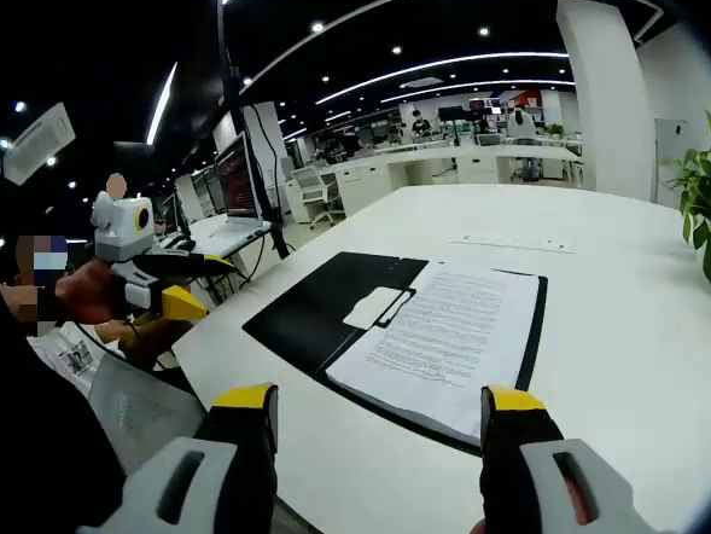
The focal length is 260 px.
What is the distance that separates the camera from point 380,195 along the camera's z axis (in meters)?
2.72

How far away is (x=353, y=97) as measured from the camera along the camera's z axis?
4.92 m

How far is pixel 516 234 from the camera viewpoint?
510 mm

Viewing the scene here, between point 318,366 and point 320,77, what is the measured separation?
536.9 centimetres

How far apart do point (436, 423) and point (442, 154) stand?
272.0cm

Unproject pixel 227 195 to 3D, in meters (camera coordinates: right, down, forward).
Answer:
(-0.415, -0.234, 0.729)

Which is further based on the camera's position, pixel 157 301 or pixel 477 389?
pixel 477 389

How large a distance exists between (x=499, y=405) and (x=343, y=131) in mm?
5819

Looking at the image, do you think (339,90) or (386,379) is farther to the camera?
(339,90)

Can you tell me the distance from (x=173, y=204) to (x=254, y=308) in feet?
3.87

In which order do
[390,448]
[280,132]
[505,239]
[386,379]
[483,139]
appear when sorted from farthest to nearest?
[280,132], [483,139], [505,239], [386,379], [390,448]

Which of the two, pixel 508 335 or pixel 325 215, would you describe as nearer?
pixel 508 335

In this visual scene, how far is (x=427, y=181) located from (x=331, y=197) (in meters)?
1.36

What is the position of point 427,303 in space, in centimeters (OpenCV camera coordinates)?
(11.0, 5.6, 37.3)

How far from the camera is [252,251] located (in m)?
2.07

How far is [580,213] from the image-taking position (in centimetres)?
52.4

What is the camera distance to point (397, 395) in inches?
9.72

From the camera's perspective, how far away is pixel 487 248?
0.49 m

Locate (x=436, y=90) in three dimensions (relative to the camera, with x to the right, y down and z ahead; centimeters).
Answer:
(182.6, -428.0, 481.6)

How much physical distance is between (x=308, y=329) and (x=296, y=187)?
3.39 m

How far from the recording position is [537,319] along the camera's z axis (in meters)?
0.28

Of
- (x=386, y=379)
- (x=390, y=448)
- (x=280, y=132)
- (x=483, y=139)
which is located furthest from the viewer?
(x=280, y=132)

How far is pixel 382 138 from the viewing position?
17.003ft
